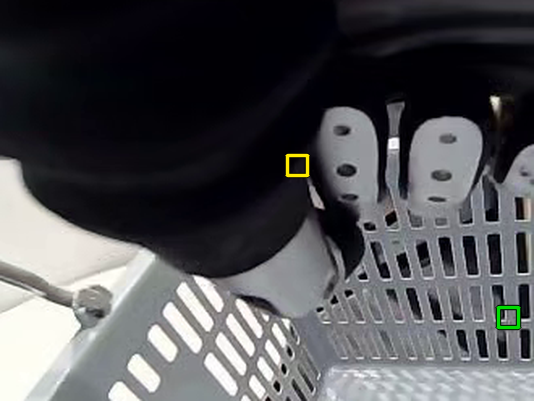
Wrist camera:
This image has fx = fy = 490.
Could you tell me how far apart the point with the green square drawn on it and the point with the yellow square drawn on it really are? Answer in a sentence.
The direct distance between the point with the green square drawn on it and the point with the yellow square drawn on it works out to 282 mm.
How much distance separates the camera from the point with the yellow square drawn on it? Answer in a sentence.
In camera coordinates, the point with the yellow square drawn on it has a depth of 72 mm.
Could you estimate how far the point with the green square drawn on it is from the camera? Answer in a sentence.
Seen from the camera, the point with the green square drawn on it lies at a depth of 295 mm.
